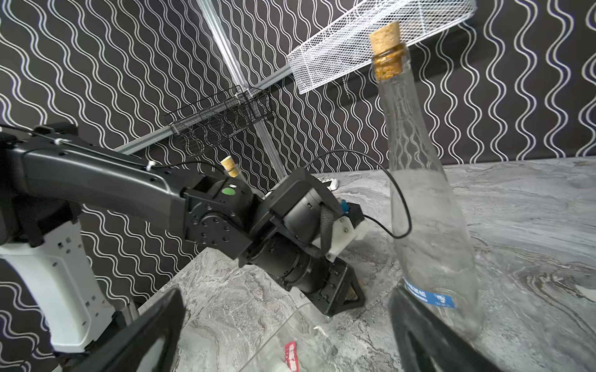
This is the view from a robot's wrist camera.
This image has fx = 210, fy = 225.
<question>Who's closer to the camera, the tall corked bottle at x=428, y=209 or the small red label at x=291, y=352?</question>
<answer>tall corked bottle</answer>
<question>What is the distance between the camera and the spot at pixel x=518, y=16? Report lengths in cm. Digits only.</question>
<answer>40</answer>
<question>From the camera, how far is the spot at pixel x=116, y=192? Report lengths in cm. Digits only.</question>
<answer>22</answer>
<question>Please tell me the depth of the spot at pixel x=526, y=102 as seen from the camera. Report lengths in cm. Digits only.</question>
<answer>44</answer>
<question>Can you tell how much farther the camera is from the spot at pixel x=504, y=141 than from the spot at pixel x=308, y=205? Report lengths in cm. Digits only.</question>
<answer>27</answer>
